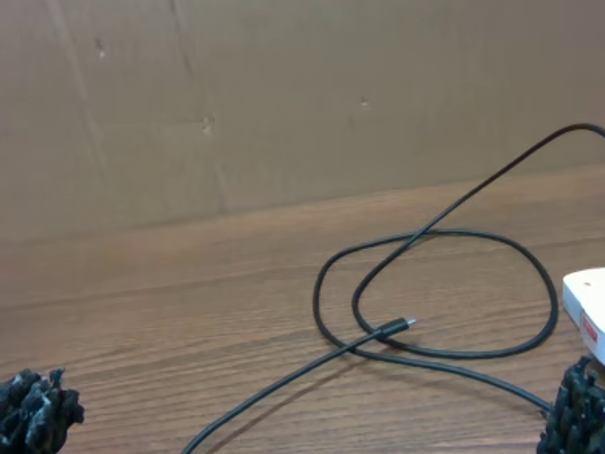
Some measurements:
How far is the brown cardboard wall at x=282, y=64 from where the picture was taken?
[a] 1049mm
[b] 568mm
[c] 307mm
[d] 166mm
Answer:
b
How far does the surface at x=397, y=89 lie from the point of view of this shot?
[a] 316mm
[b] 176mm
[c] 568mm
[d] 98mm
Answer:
c
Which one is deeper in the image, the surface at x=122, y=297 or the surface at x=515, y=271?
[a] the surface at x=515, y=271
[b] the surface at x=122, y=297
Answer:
b
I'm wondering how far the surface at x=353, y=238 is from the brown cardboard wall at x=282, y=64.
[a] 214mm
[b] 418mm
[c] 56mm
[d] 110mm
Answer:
a
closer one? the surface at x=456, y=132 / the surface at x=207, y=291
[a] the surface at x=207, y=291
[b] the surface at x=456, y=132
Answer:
a
